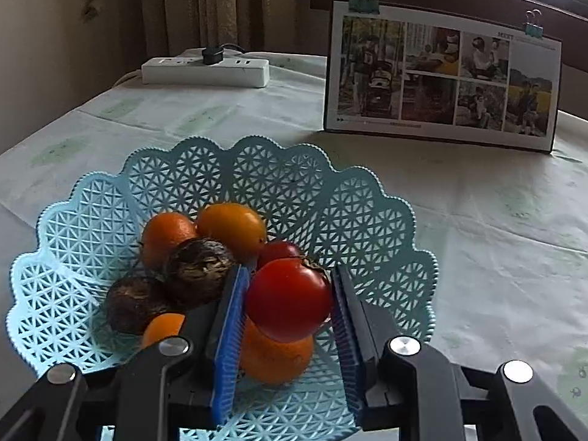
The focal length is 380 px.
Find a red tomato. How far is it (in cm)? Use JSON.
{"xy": [288, 301], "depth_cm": 10.8}
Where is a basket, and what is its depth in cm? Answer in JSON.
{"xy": [339, 216], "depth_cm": 23.8}
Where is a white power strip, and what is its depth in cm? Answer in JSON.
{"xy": [234, 70], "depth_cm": 49.4}
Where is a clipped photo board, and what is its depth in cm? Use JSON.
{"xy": [413, 74], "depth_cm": 37.5}
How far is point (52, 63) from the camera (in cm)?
64.1
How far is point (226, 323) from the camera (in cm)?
9.2
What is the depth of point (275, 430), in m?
0.130
